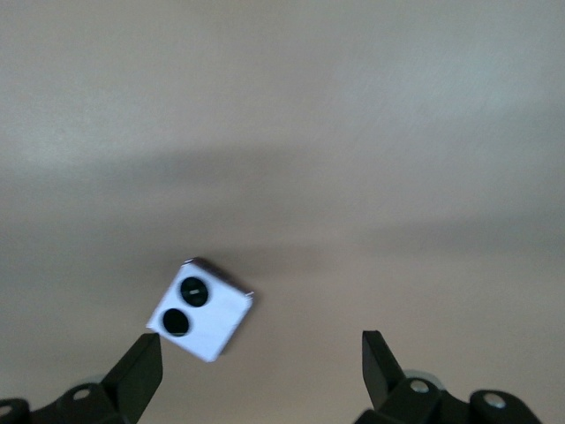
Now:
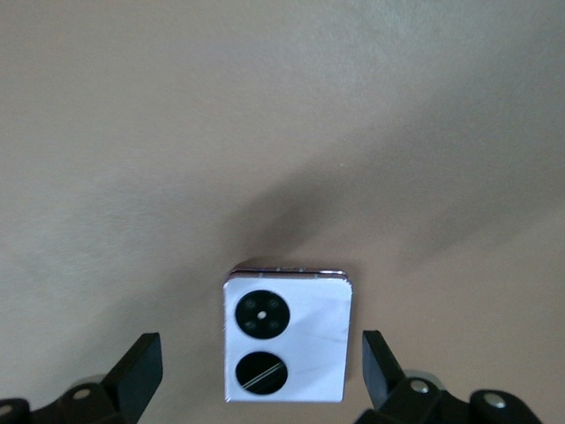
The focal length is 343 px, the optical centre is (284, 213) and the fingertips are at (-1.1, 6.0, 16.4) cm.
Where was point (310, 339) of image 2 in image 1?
[212, 319]
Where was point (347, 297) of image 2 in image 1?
[242, 308]
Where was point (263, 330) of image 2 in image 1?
[190, 300]
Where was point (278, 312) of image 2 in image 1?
[203, 295]
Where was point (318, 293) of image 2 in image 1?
[229, 298]
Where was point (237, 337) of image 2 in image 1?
[173, 296]
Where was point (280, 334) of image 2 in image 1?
[197, 307]
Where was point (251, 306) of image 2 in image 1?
[191, 284]
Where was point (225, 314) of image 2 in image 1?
[175, 280]
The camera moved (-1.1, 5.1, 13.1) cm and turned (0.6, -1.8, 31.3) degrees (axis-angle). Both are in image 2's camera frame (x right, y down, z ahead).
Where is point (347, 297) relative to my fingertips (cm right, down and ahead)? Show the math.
Match in image 1: (242, 308)
Lens distortion: small
Without the rotation = (242, 308) rotated by (-0.6, 1.8, -31.3) degrees = (309, 317)
Shift in x = 309 - 347 = -38 px
Pixels from centre = 309 - 284 = 25 px
Depth = (focal length × move right - pixels from centre × move ahead) / shift = (343 × (-1.1) - 25 × 13.1) / (-38) = (-377.3 - 327.5) / (-38) = -704.8 / (-38) = 18.5 cm
Right of the camera = (x - centre x) × depth / focal length = (347 - 284) × 18.5 / 343 = 3.4 cm
Down from the camera = (y - centre y) × depth / focal length = (297 - 213) × 18.5 / 343 = 4.5 cm
From the fingertips = (right, down, depth) - fingertips = (3.4, 4.5, 18.5) - (-1.1, 6.0, 16.4) = (4.5, -1.5, 2.1) cm
Between the fingers? no
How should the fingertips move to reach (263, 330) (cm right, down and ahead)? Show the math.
Match in image 1: (190, 300)
Lens distortion: small
Without the rotation = (190, 300) rotated by (-0.6, 1.8, -31.3) degrees = (260, 336)
Shift in y = 336 - 330 = 6 px, too small to triangulate
Depth ≈ 19.5 cm
Right of the camera = (x - centre x) × depth / focal length = (263 - 284) × 19.5 / 343 = -1.2 cm
Down from the camera = (y - centre y) × depth / focal length = (330 - 213) × 19.5 / 343 = 6.7 cm
From the fingertips = (right, down, depth) - fingertips = (-1.2, 6.7, 19.5) - (-1.1, 6.0, 16.4) = (-0.1, 0.7, 3.1) cm
Between the fingers? no
